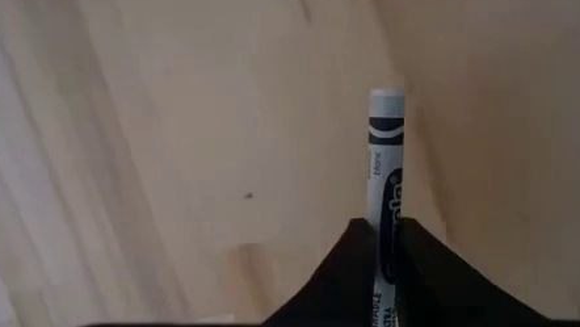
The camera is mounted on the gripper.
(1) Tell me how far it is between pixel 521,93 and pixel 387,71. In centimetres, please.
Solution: A string stretched from pixel 521,93 to pixel 387,71 would measure 3.9 centimetres.
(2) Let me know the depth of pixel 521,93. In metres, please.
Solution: The camera sees pixel 521,93 at a depth of 0.112 metres.
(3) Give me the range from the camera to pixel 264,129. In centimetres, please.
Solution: Pixel 264,129 sits 15.2 centimetres from the camera.
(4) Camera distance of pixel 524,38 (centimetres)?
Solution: The camera sees pixel 524,38 at a depth of 10.9 centimetres.
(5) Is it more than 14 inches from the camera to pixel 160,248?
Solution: no
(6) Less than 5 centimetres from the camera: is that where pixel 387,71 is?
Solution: no
